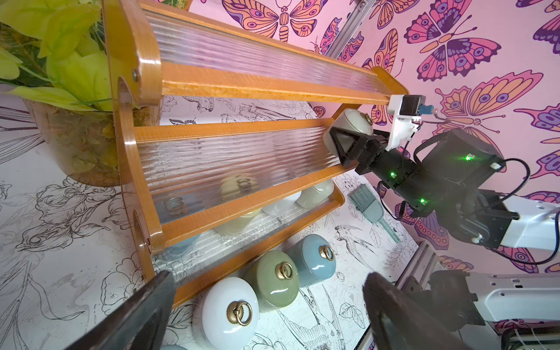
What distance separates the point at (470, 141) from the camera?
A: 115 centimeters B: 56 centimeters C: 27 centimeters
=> C
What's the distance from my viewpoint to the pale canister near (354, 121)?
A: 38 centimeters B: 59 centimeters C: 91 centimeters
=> A
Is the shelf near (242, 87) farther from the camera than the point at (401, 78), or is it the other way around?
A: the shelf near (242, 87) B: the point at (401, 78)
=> B
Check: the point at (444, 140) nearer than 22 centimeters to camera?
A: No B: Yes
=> A
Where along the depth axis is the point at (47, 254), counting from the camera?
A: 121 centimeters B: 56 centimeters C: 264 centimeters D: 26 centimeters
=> D
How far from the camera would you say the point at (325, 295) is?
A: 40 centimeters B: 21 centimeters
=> A
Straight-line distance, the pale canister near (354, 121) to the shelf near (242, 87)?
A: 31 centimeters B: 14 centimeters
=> A
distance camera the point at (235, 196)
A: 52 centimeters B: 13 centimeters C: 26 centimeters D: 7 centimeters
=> C
